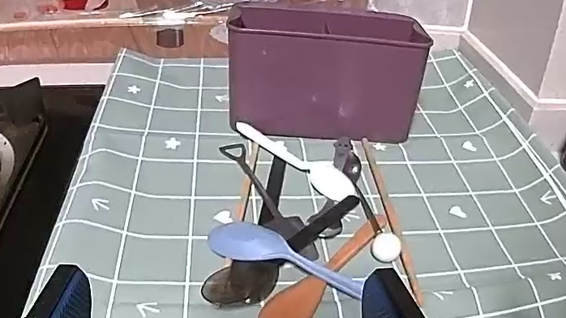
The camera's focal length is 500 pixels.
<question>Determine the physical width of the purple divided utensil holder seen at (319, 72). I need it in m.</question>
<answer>approximately 0.179 m</answer>
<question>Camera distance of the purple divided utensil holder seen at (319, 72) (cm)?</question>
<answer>approximately 44.1 cm</answer>
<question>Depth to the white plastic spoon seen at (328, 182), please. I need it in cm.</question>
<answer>approximately 40.7 cm</answer>
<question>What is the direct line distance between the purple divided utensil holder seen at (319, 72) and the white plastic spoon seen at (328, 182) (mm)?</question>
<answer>approximately 102 mm</answer>
